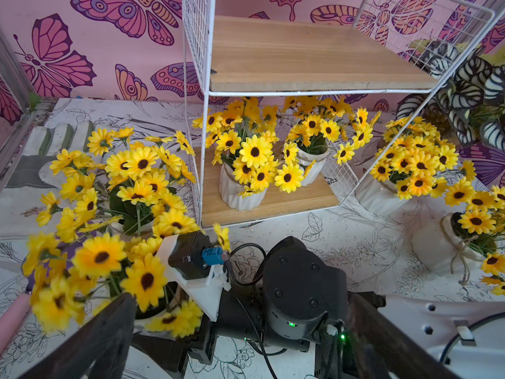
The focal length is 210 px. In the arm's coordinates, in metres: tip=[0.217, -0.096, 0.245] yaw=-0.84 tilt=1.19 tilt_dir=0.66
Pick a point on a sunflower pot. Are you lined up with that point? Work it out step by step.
Sunflower pot: pixel (102, 259)
Where the gripper would land if it went straight down: (209, 356)
Error right in the picture ≈ -0.105 m
Error up in the picture ≈ 0.051 m
Picture right, in the arm's axes = (cos(yaw), sin(yaw)) = (cos(-0.84), sin(-0.84)) = (0.667, -0.745)
Picture up, in the arm's axes = (-sin(yaw), cos(yaw)) = (0.745, 0.667)
Move = error right * picture right + error up * picture up = -0.105 * (0.667, -0.745) + 0.051 * (0.745, 0.667) = (-0.032, 0.112) m
New position = tip + move = (0.217, -0.096) + (-0.032, 0.112) = (0.185, 0.016) m
Distance to move = sqrt((-0.032)^2 + 0.112^2) = 0.116 m
Lined up (within 0.02 m)? 0.116 >= 0.02, so no
